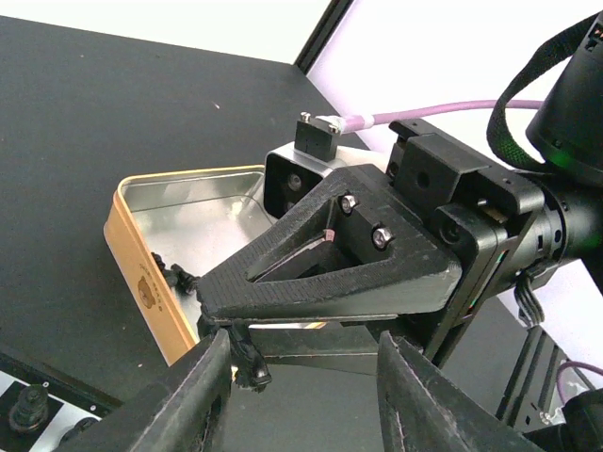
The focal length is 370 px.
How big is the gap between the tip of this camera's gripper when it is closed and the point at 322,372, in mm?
286

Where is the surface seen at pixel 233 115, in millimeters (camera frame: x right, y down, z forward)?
(-105, -170, 554)

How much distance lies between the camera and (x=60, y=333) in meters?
0.260

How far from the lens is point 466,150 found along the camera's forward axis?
13.0 centimetres

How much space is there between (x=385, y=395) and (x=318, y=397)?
0.920 feet

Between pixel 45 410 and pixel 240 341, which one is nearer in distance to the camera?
pixel 240 341

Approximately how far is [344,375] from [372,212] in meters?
0.285

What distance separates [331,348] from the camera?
0.130 m

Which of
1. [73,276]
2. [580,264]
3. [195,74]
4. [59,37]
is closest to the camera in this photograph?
[73,276]

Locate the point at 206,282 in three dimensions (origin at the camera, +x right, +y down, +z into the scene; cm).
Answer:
(-3.1, 1.8, 11.8)

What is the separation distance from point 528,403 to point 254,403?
40.6 cm

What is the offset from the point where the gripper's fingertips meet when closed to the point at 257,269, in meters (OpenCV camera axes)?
(-0.016, -0.019, 0.030)

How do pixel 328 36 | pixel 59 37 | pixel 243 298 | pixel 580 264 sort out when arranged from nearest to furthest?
pixel 243 298
pixel 59 37
pixel 580 264
pixel 328 36

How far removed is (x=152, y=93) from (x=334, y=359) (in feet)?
1.533

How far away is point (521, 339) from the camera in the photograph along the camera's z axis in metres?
0.606

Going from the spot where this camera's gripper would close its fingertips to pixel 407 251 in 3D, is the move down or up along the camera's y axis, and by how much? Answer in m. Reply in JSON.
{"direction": "up", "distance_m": 0.026}

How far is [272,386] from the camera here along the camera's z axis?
0.323m

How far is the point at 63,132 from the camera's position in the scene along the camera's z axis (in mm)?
369

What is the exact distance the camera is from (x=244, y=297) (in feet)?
0.372

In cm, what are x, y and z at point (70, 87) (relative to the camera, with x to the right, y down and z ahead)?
(-26.2, -15.9, 41.1)

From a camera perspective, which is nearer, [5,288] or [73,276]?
[5,288]

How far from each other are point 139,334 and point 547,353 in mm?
647

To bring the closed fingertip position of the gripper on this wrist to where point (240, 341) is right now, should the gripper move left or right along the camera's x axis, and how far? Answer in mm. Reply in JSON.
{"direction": "left", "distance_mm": 20}

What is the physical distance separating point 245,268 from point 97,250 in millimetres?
247

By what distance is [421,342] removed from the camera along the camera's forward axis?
139 mm

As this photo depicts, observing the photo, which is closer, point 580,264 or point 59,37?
point 59,37

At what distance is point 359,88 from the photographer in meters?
0.791
